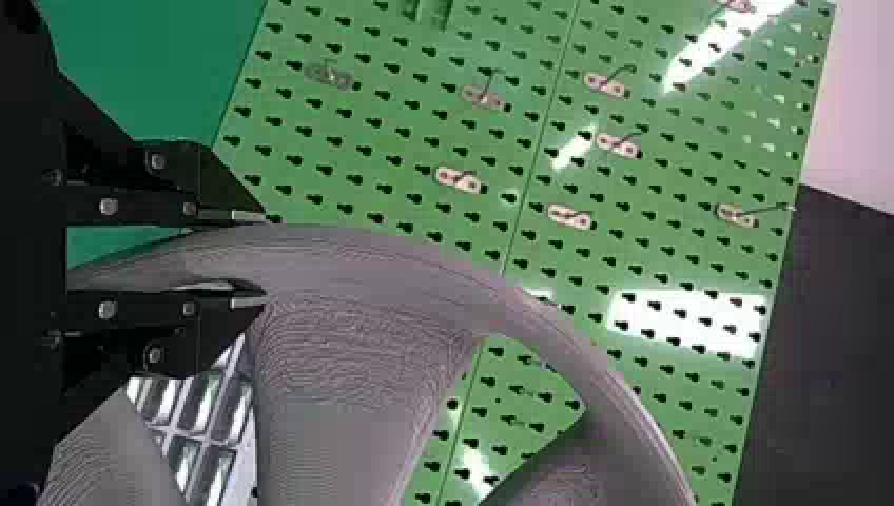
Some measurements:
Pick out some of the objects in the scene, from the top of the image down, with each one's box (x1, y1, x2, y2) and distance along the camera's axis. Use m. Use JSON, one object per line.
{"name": "green pegboard", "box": [215, 0, 833, 506], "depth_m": 0.763}
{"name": "metal pegboard hook", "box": [306, 57, 354, 91], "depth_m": 0.716}
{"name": "metal pegboard hook", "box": [460, 67, 506, 110], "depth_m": 0.746}
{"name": "metal pegboard hook", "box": [592, 129, 647, 160], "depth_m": 0.770}
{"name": "metal pegboard hook", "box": [434, 167, 485, 194], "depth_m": 0.733}
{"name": "metal pegboard hook", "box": [548, 205, 595, 232], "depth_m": 0.750}
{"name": "silver metal grid", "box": [127, 337, 255, 506], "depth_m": 0.517}

